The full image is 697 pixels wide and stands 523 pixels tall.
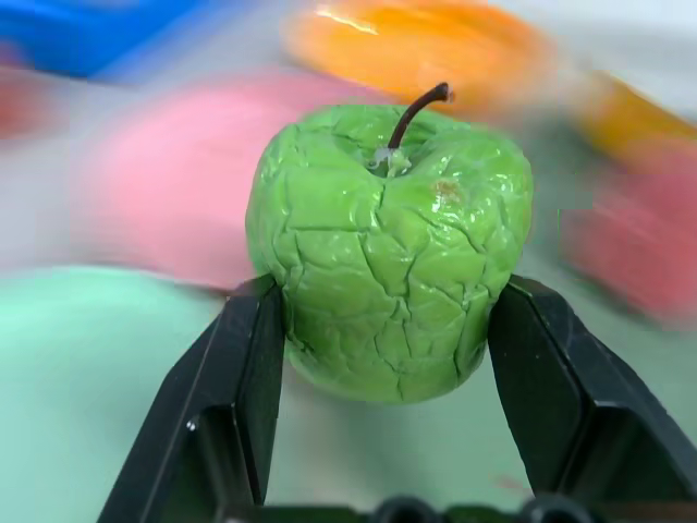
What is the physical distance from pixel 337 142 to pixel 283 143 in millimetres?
13

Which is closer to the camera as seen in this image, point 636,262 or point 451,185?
point 451,185

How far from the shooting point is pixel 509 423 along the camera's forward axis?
0.09m

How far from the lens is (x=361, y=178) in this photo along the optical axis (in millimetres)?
81

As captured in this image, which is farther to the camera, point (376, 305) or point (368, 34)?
point (368, 34)

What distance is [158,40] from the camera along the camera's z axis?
396 millimetres

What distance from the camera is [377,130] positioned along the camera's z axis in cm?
10.0

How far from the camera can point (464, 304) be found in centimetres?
8.2

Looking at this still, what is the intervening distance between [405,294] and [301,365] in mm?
34

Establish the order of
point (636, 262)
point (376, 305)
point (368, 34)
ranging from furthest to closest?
point (368, 34) → point (636, 262) → point (376, 305)

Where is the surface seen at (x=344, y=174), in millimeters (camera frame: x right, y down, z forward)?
(-1, -17, 82)

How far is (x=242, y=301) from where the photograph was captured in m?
0.08

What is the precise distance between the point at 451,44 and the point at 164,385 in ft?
1.33

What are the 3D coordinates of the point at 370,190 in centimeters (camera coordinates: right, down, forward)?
(0.4, -1.3, 7.9)

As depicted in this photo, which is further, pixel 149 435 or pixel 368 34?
pixel 368 34

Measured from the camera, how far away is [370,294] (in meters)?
0.08

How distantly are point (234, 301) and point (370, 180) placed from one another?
0.03 metres

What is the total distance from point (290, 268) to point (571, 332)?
0.168 ft

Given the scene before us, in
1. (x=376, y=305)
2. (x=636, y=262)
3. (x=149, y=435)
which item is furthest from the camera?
(x=636, y=262)

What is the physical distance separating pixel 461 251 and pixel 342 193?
2.4 centimetres

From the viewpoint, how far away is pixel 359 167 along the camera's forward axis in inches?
3.31

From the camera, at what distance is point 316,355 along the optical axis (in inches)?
3.69

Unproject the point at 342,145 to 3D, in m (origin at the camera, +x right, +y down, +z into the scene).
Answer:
(-0.001, -0.027, 0.097)
